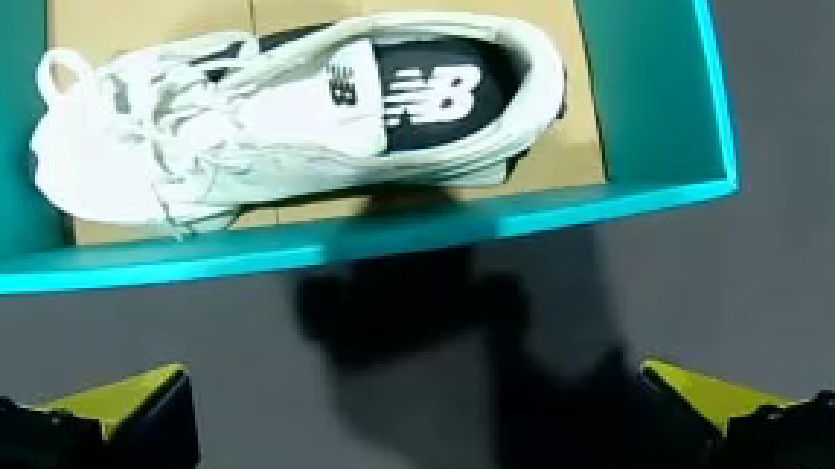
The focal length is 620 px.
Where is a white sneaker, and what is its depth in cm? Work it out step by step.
Position in the image: (190, 132)
Opposite edges: (289, 35), (307, 195)
Size in pixels = sqrt((307 - 289)^2 + (195 - 35)^2) = 161 px
Physical size: about 7.3 cm
Depth = focal length * physical size / size in pixels = 620 * 7.3 / 161 = 28.1 cm
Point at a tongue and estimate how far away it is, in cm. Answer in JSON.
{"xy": [327, 109], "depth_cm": 27.1}
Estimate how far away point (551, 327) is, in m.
0.38
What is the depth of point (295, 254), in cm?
23.1
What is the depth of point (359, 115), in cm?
26.8
